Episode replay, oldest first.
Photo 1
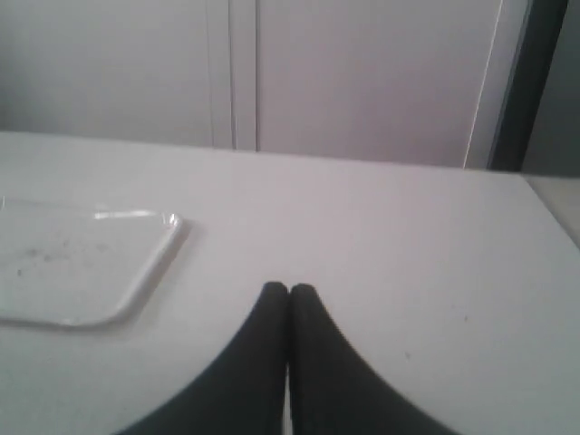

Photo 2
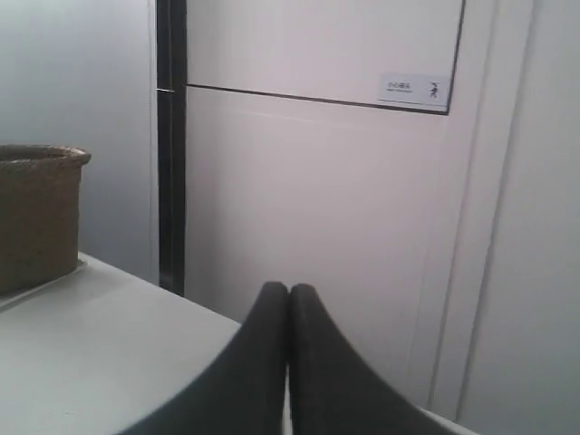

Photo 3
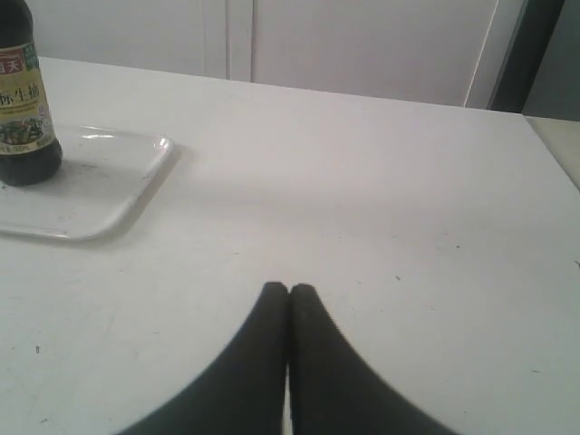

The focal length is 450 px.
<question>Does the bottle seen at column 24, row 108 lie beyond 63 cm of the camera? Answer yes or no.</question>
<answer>no</answer>
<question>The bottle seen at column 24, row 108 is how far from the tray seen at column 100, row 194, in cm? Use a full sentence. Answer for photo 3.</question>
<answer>The Euclidean distance from the tray seen at column 100, row 194 to the bottle seen at column 24, row 108 measures 10 cm.</answer>
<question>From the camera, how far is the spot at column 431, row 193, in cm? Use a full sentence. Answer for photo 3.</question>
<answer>Seen from the camera, the spot at column 431, row 193 lies at a depth of 48 cm.</answer>
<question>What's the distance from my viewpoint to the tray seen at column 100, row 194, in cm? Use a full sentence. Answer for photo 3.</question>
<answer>Along the camera's viewing axis, the tray seen at column 100, row 194 is 43 cm out.</answer>
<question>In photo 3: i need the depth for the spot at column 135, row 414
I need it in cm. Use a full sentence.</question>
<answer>Measured from the camera, the spot at column 135, row 414 is 26 cm away.</answer>
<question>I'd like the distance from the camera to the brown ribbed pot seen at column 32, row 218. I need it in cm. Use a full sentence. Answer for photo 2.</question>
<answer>The distance from the camera to the brown ribbed pot seen at column 32, row 218 is 80 cm.</answer>
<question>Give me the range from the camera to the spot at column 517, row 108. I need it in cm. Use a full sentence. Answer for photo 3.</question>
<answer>Along the camera's viewing axis, the spot at column 517, row 108 is 101 cm out.</answer>
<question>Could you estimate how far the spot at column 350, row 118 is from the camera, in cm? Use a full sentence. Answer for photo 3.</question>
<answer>The camera is separated from the spot at column 350, row 118 by 62 cm.</answer>
